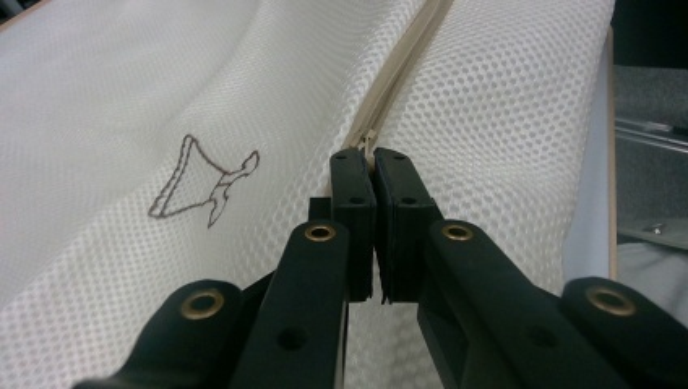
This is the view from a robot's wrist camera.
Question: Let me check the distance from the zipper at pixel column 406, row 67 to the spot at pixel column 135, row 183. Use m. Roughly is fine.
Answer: 0.17 m

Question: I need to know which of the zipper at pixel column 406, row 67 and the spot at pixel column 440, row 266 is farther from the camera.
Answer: the zipper at pixel column 406, row 67

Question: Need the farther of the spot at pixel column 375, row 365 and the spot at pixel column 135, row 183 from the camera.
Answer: the spot at pixel column 135, row 183

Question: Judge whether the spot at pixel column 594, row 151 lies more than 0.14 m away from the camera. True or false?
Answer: true

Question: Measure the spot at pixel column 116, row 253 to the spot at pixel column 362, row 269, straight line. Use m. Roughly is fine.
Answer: 0.16 m

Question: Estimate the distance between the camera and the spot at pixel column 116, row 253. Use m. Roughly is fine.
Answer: 0.18 m

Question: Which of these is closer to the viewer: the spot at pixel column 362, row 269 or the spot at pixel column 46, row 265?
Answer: the spot at pixel column 362, row 269

